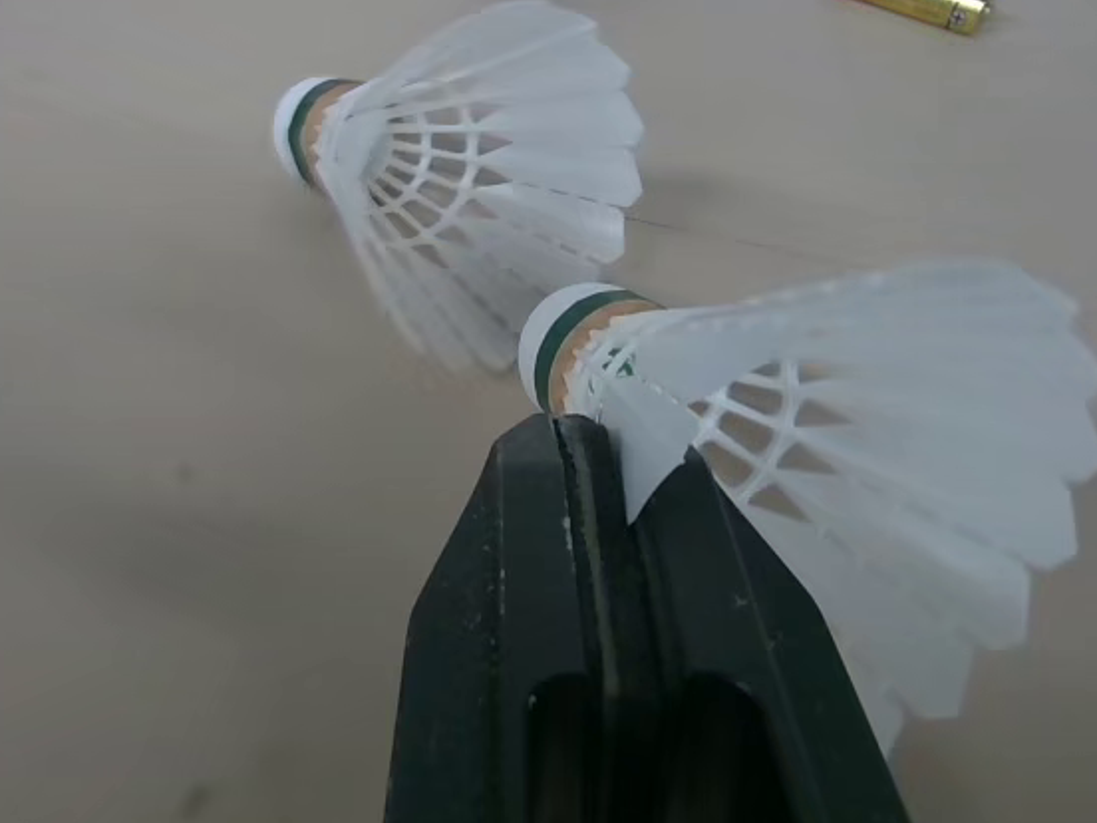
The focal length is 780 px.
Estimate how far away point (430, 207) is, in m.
0.18
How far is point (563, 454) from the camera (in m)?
0.07
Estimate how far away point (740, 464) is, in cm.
12.1
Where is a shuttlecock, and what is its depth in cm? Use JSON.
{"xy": [475, 169], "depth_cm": 17.8}
